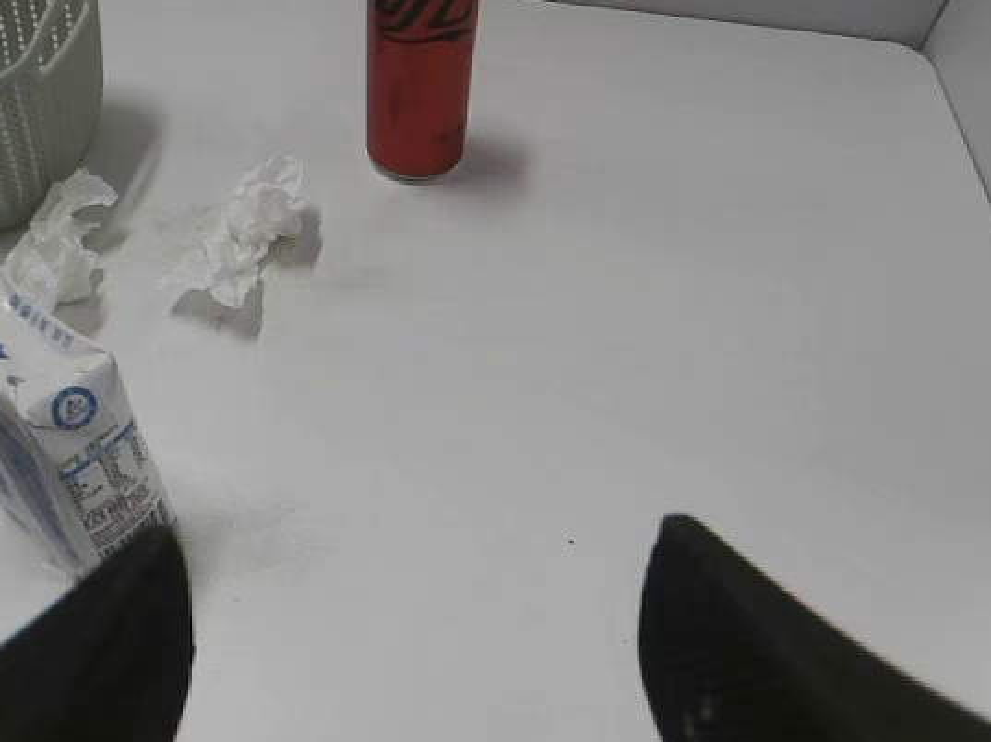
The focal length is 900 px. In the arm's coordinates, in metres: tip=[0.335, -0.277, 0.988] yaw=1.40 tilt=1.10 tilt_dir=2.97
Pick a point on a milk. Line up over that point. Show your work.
Milk: pixel (43, 430)
Spot straight below the gripper: below the picture
Error right in the picture ≈ -0.101 m
Error up in the picture ≈ 0.095 m
Picture right, in the arm's axes = (cos(yaw), sin(yaw)) = (cos(1.40), sin(1.40)) = (0.170, 0.985)
Picture up, in the arm's axes = (-sin(yaw), cos(yaw)) = (-0.985, 0.170)
Move = error right * picture right + error up * picture up = -0.101 * (0.170, 0.985) + 0.095 * (-0.985, 0.170) = (-0.111, -0.083) m
New position = tip + move = (0.335, -0.277) + (-0.111, -0.083) = (0.224, -0.360) m
Distance to move = sqrt((-0.111)^2 + (-0.083)^2) = 0.139 m
Lined up before moving (within 0.02 m)? 0.139 >= 0.02, so no
